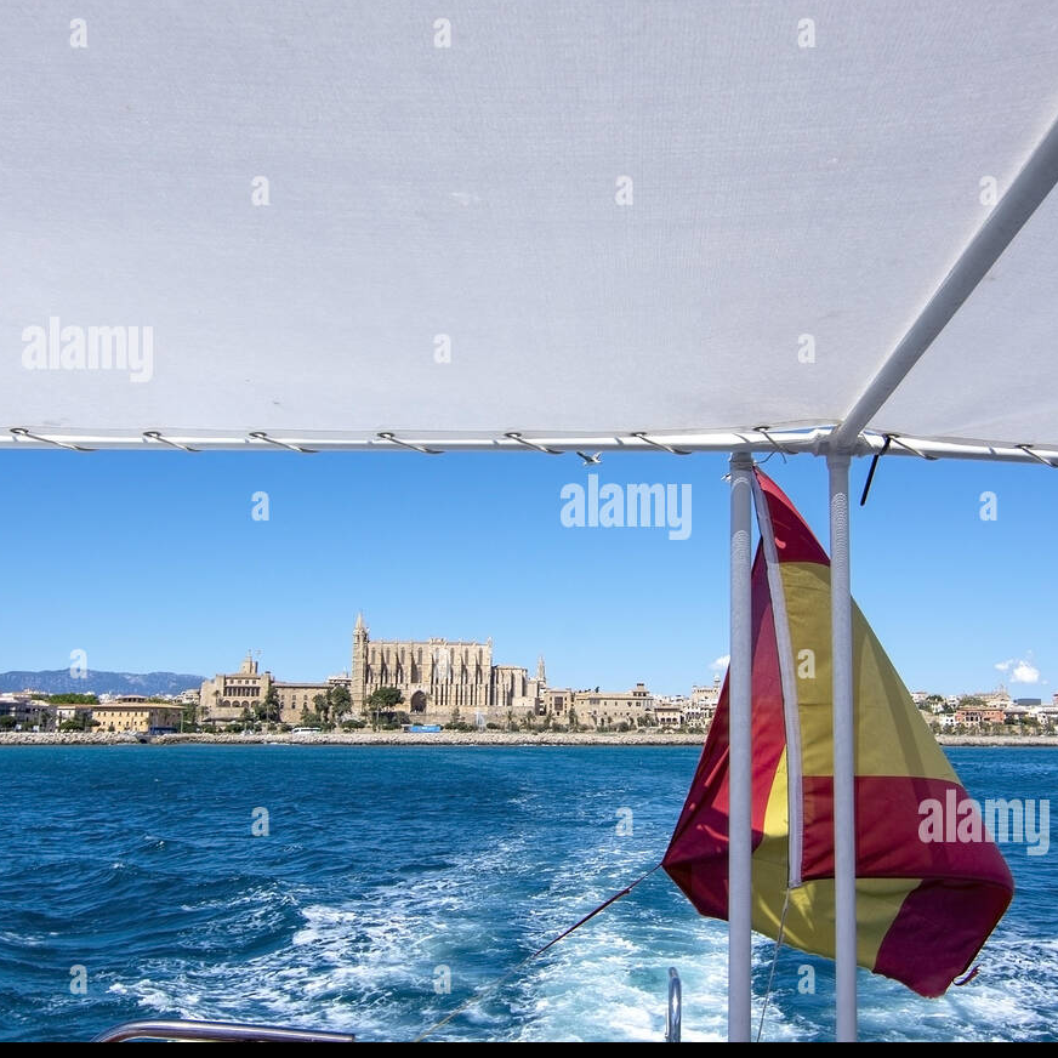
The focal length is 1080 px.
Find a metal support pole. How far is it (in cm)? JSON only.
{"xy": [842, 737], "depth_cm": 205.6}
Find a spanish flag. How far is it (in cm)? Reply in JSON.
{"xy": [797, 792], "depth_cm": 215.3}
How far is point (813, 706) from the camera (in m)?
2.21
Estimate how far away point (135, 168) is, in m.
1.34
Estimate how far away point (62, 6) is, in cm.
112.8
